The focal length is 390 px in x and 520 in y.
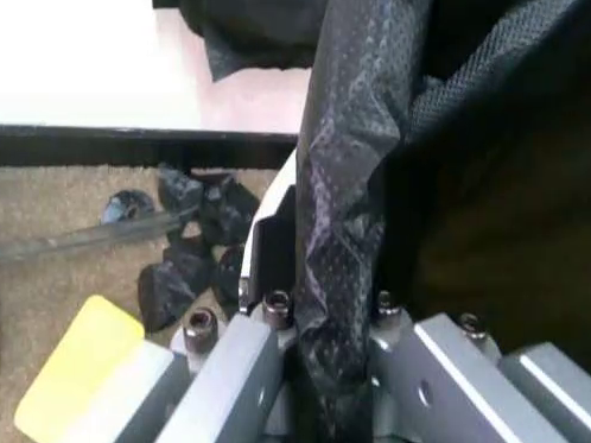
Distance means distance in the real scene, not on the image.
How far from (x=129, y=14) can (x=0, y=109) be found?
0.176 metres

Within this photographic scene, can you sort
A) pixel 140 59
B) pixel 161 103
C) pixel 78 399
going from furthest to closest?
pixel 161 103 → pixel 140 59 → pixel 78 399

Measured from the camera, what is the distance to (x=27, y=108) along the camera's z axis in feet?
1.330

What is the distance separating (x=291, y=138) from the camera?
0.543 m

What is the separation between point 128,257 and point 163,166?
10.5 centimetres

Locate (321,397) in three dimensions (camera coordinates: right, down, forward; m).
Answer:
(0.006, 0.030, 0.089)

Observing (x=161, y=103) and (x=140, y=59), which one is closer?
(x=140, y=59)

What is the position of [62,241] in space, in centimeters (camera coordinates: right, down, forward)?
(-26.1, 1.7, 41.4)

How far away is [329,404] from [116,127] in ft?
1.475

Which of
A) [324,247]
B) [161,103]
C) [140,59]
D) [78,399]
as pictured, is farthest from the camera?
[161,103]

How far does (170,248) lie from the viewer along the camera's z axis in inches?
18.46

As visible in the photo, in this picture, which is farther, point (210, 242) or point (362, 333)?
point (210, 242)

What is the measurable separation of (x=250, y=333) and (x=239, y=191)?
0.459 metres

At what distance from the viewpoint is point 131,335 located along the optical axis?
38.9 centimetres

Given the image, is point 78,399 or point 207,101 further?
point 207,101

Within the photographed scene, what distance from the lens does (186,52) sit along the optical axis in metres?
0.416

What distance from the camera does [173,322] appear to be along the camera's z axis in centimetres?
43.5

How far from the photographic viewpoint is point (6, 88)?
1.245ft

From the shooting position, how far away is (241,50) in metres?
0.313

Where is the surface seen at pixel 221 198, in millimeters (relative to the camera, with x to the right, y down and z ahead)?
(-101, -23, 519)

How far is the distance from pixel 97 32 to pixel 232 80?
0.499 ft

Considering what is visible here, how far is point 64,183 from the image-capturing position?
18.09 inches
